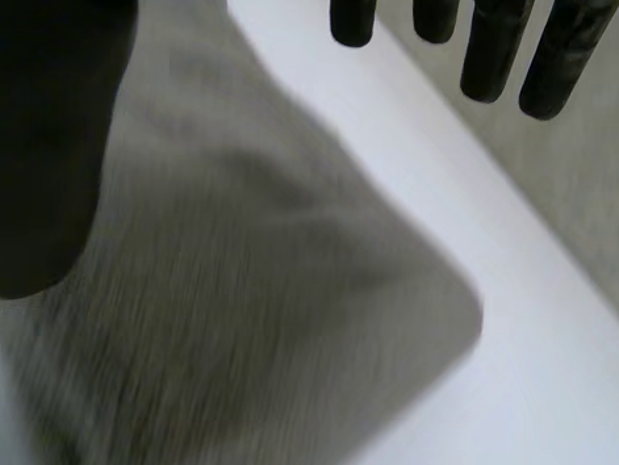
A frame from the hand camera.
Prompt: Going by depth from the camera, is point (528, 325) the nearer one relative to point (617, 244)?
Response: Yes

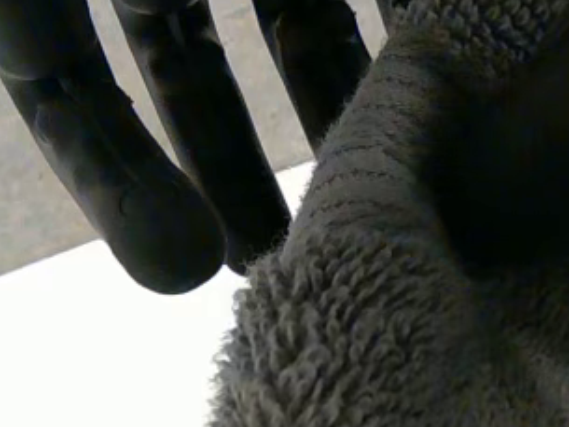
Prompt: Going by depth from the camera, is point (185, 308) the nearer one relative to point (45, 275)?
Response: Yes

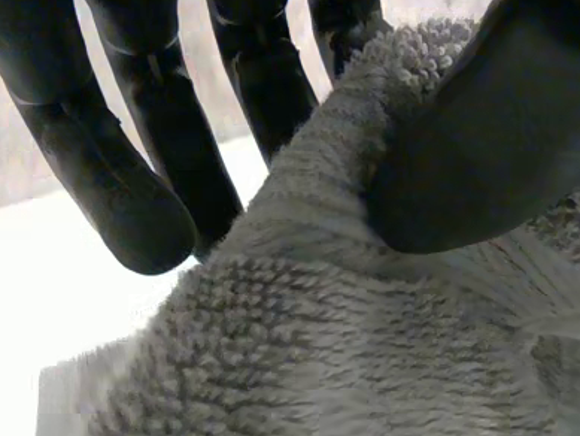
Prompt: Going by depth from the camera, is point (193, 41) the nearer one relative to point (409, 6)?
Response: Yes

